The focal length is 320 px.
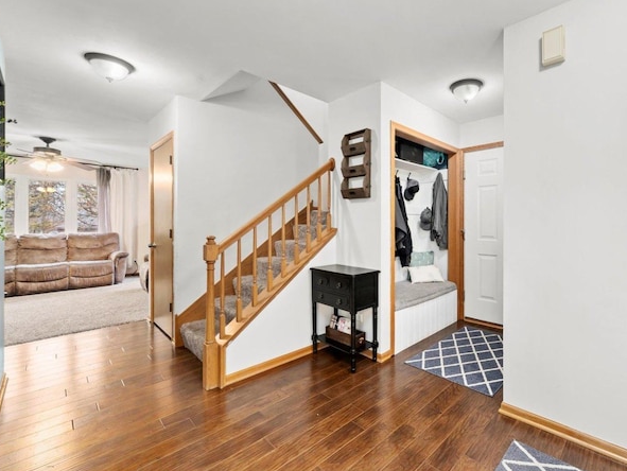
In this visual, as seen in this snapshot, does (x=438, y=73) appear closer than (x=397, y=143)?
Yes

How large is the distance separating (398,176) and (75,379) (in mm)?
3710

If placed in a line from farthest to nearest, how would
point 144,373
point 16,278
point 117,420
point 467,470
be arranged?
point 16,278, point 144,373, point 117,420, point 467,470

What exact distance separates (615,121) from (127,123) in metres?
4.68

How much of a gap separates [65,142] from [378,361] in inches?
223

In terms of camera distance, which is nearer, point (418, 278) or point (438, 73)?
point (438, 73)

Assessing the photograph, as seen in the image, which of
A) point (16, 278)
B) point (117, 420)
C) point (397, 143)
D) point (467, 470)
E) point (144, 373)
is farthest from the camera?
point (16, 278)

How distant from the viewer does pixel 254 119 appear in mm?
3724

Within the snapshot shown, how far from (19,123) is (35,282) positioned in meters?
2.74

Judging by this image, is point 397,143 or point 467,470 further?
point 397,143

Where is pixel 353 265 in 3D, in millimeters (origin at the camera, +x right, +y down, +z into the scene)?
(374, 281, 3016)

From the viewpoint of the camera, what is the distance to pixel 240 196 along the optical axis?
3.63m

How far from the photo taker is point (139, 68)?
2574 millimetres

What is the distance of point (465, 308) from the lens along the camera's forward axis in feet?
12.8

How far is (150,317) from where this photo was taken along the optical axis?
3.85 m

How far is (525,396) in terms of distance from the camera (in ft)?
6.48

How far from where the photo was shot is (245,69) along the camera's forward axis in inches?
102

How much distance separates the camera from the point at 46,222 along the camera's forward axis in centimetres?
632

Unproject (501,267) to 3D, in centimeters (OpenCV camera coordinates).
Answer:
(208, 36, 363)

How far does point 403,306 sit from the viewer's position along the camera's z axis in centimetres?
305

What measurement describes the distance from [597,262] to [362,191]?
5.39 ft

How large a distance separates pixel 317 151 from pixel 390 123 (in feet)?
5.52

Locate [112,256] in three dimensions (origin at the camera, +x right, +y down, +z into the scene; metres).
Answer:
(-4.01, 0.41, 6.38)
